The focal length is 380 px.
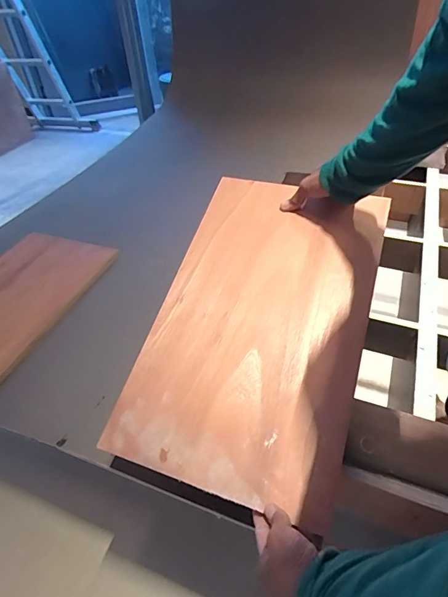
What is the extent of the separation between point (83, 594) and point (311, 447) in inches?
26.69

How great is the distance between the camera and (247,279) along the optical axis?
2.102 feet

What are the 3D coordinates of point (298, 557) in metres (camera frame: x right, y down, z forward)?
(0.073, 0.252, 0.365)

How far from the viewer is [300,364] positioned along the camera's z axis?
1.813 feet

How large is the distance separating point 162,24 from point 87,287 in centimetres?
166.1

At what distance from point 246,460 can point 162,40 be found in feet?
7.15

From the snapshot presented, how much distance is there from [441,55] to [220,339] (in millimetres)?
439

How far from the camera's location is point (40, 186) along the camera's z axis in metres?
1.96

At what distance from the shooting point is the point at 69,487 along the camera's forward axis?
34.64 inches

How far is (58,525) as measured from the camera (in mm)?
897

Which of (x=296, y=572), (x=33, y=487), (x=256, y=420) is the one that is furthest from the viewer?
(x=33, y=487)

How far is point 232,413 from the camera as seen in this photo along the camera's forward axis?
533 mm

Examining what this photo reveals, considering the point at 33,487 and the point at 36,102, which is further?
the point at 36,102

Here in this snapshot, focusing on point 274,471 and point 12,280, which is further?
point 12,280

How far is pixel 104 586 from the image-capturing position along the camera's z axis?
0.80 metres

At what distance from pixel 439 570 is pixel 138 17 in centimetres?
228.0

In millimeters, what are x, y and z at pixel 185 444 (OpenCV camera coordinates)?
(-53, 203, 522)

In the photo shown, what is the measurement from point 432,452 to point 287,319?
35.8 cm

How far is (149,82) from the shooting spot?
2.10m

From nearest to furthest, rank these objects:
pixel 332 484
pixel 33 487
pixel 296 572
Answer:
pixel 296 572, pixel 332 484, pixel 33 487

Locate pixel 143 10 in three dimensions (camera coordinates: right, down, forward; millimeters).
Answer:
(-393, -1409, 1838)

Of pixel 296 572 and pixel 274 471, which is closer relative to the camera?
pixel 296 572

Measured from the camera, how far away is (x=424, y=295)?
0.94 m
